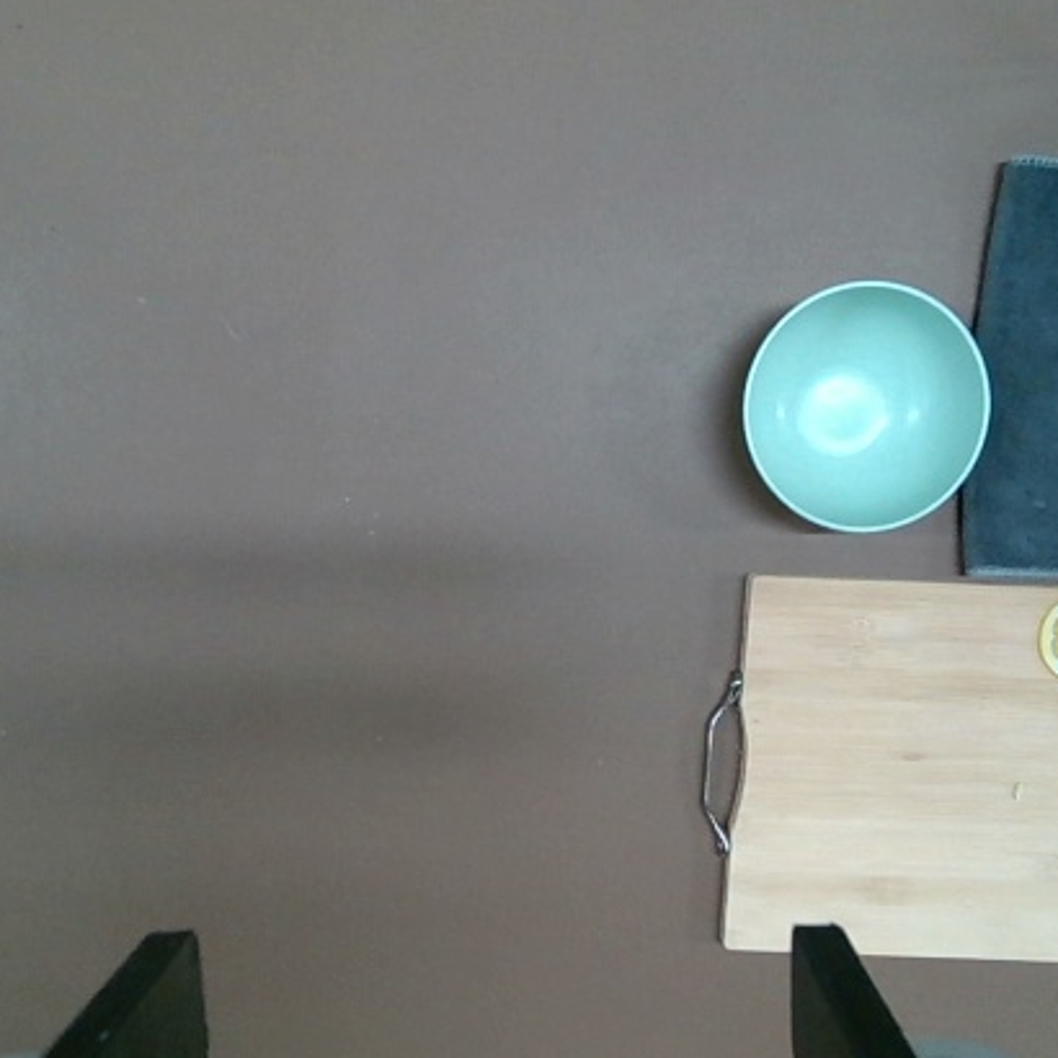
**Question:** What is the depth value of the wooden cutting board in centimetres? Digits only.
**Answer:** 60.8

**Question:** How far is the mint green bowl @ [865, 393] located from the wooden cutting board @ [930, 788] in centimetres? Digits only.
**Answer:** 24.2

**Question:** Let's figure out how wide the mint green bowl is. Measure in centimetres. Digits only.
**Answer:** 13.2

